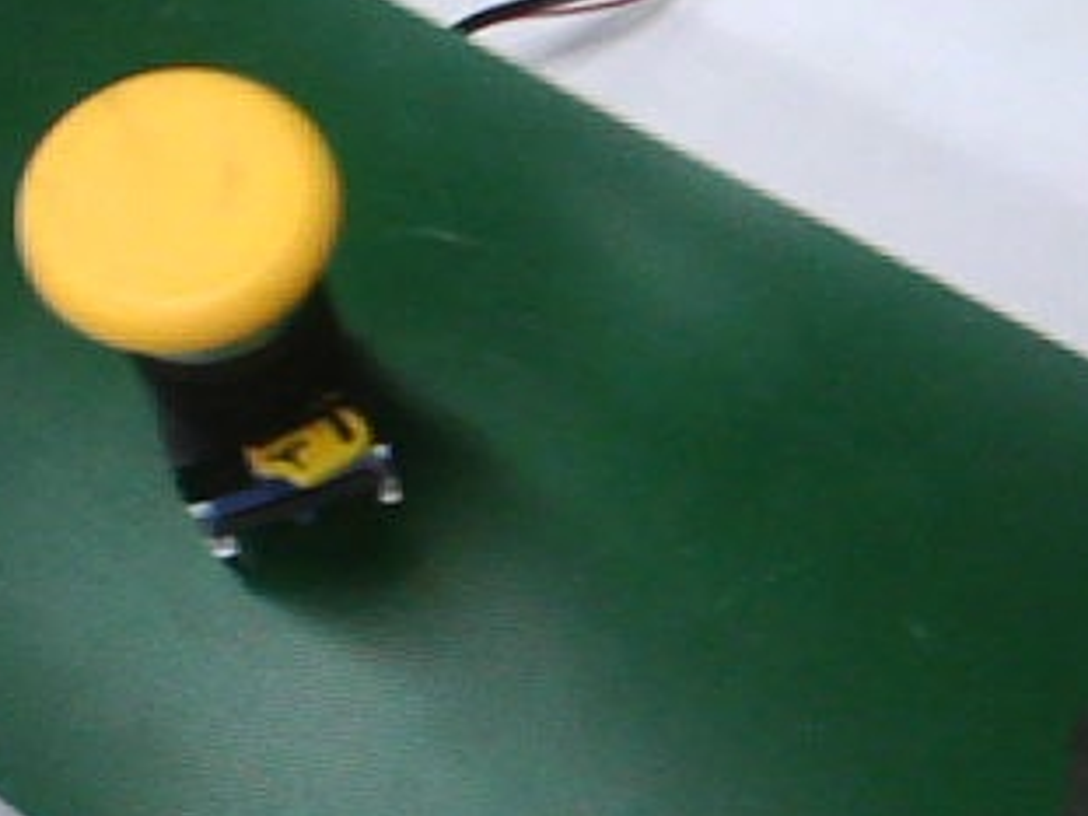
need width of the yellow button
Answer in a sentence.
The real-world width of the yellow button is close to 3.6 centimetres.
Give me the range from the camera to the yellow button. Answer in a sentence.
The estimated depth of the yellow button from the camera is 19.7 centimetres.
